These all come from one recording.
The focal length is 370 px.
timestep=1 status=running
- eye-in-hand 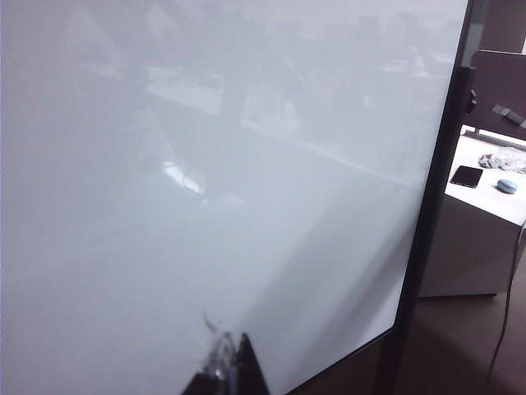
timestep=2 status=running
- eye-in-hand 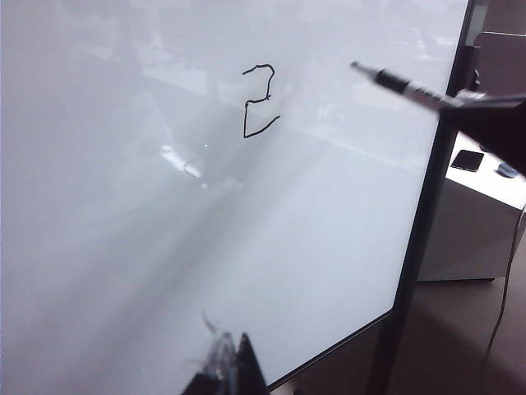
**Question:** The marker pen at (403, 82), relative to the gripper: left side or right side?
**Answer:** Right.

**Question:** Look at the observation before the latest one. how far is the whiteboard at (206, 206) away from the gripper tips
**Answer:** 266 millimetres.

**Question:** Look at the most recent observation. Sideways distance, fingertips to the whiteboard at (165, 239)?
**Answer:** Left by 90 millimetres.

